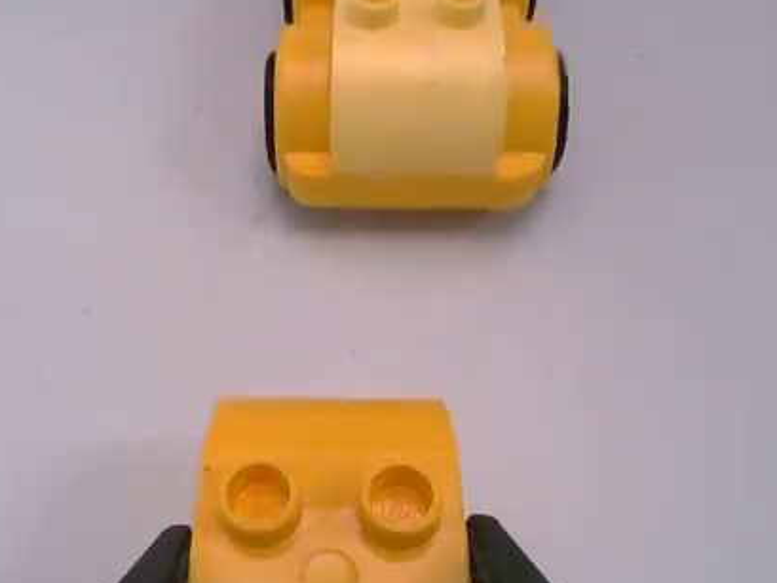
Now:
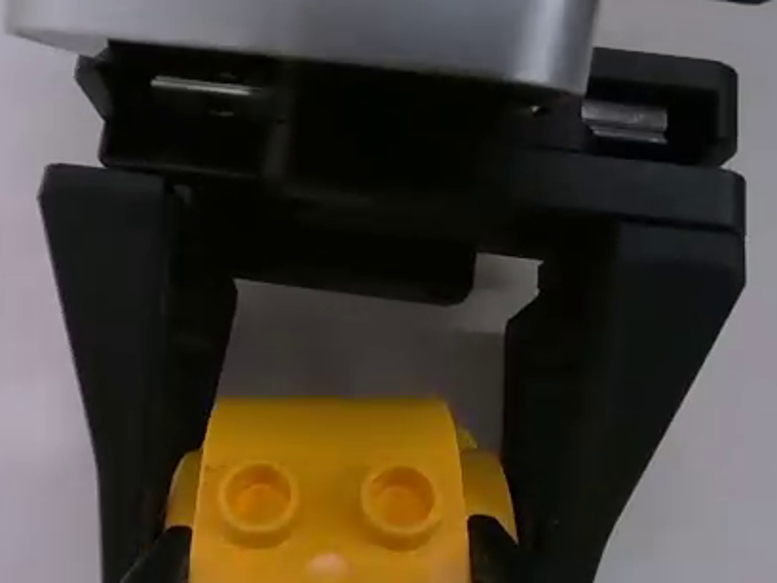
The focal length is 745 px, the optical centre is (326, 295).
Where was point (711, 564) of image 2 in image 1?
[684, 50]
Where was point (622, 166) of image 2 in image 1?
moved
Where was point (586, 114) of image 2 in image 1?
out of view
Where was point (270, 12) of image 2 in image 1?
out of view
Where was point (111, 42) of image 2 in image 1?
moved
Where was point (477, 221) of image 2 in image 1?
moved
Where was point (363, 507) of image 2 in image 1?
moved
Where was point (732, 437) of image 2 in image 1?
out of view
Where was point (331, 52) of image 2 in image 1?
moved
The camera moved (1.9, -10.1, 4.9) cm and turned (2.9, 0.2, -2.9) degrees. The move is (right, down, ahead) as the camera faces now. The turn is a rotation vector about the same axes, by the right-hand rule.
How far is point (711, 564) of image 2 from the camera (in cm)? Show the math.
Match in image 1: (684, 50)
Lens distortion: small
Corrected for the turn = (684, 50) rotated by (-2.9, -0.2, 2.9) degrees = (686, 109)
Parallax in y = 109 - 564 = -455 px
Pixels from centre = 109 - 295 = -186 px
Depth = (focal length × move down - pixels from centre × move ahead) / parallax = (745 × (-10.1) - (-186) × 4.9) / (-455) = (-7524.5 - (-911.4)) / (-455) = -6613.1 / (-455) = 14.5 cm
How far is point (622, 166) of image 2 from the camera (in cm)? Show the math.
Match in image 1: it moved, so can't triangulate
Depth ≈ 10.5 cm
